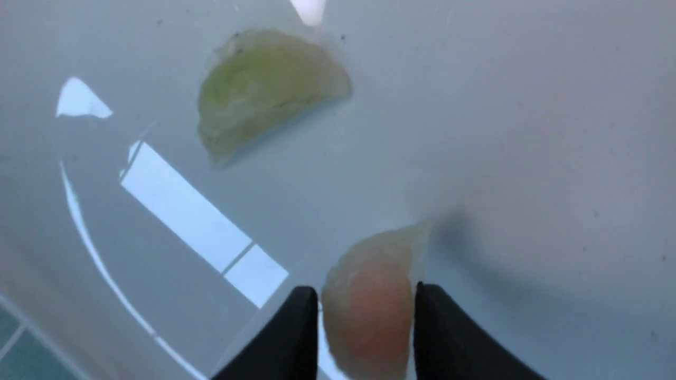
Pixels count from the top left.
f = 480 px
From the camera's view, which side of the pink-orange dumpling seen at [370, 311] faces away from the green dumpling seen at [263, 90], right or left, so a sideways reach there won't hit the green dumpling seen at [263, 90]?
Right.
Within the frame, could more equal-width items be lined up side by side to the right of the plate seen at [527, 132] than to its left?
No.
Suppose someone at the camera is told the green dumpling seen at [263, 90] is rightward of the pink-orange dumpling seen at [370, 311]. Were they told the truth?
No.
